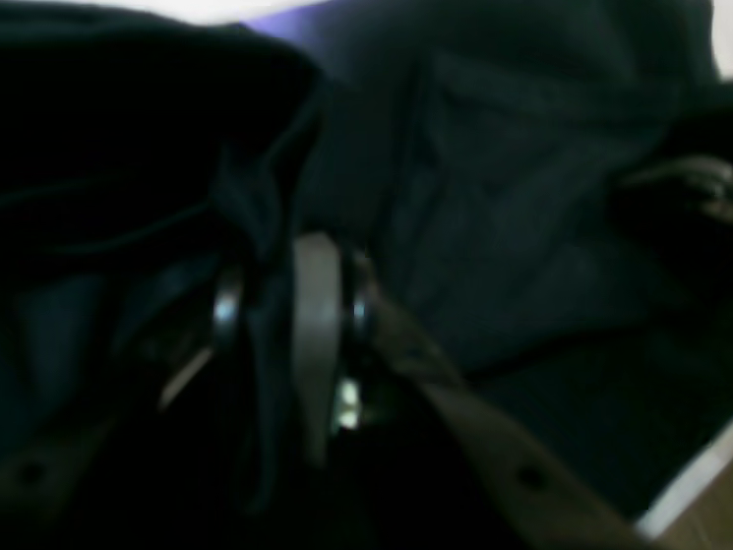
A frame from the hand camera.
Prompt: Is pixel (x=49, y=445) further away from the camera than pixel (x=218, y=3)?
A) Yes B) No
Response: B

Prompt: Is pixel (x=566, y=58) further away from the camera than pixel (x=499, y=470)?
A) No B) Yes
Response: B

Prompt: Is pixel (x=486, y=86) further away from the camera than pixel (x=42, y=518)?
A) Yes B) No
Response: A

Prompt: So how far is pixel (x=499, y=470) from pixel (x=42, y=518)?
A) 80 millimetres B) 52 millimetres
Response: B

